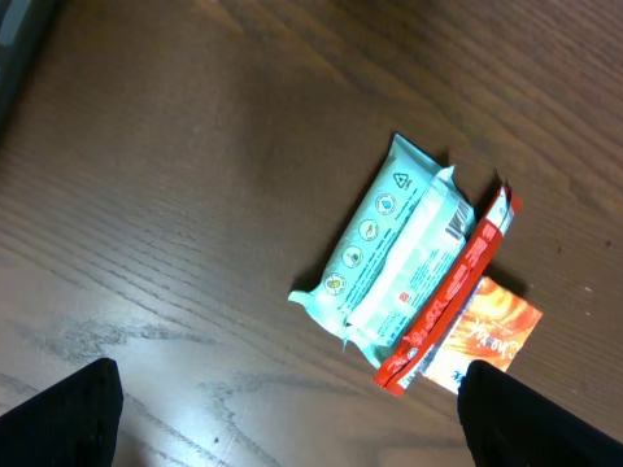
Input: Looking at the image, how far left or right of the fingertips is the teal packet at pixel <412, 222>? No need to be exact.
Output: 8 centimetres right.
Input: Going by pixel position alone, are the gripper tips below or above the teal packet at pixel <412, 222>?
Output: Below.
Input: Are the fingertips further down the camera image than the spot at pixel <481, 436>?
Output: No.
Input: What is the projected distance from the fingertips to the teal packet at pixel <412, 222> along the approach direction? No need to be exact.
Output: About 16 centimetres.
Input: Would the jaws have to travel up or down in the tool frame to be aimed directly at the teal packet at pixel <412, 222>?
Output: Down.
